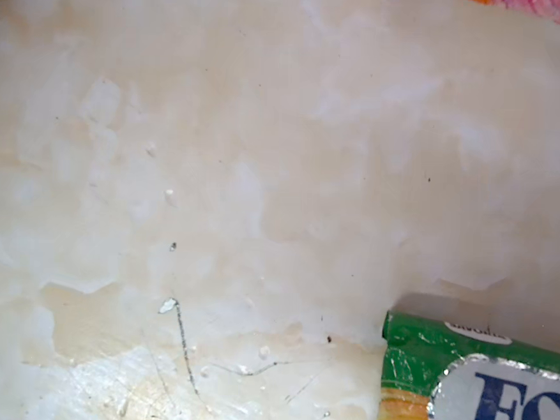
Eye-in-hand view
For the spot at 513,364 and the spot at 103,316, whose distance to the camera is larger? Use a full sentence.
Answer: From the camera's viewpoint, the farther of the spot at 513,364 and the spot at 103,316 is the spot at 103,316.
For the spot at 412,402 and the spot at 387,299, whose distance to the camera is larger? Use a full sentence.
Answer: From the camera's viewpoint, the farther of the spot at 412,402 and the spot at 387,299 is the spot at 387,299.
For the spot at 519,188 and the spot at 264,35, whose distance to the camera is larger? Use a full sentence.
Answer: From the camera's viewpoint, the farther of the spot at 519,188 and the spot at 264,35 is the spot at 264,35.
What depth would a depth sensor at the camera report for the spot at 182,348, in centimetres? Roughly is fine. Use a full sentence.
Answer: The spot at 182,348 has a depth from the camera of 17 centimetres.
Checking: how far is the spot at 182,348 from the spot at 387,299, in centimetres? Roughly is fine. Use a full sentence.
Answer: The segment joining the spot at 182,348 and the spot at 387,299 has a length of 8 centimetres.
